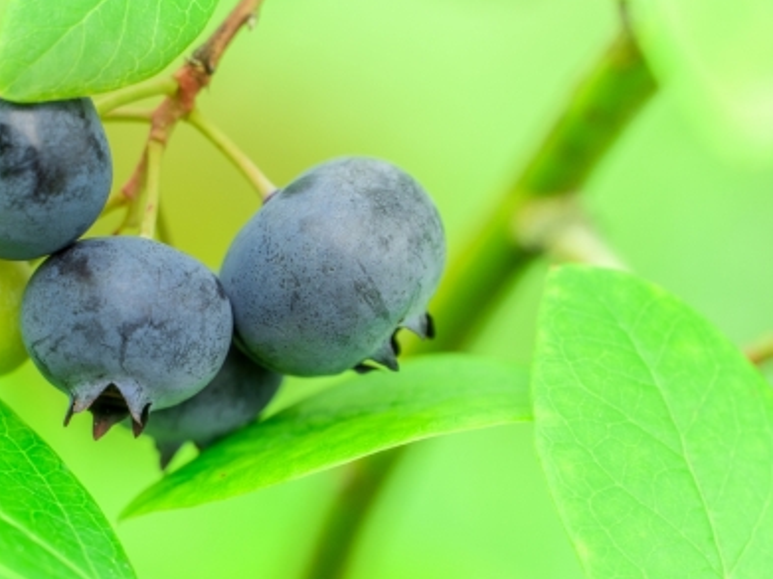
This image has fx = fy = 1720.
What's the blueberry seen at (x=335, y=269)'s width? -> About 15 mm.
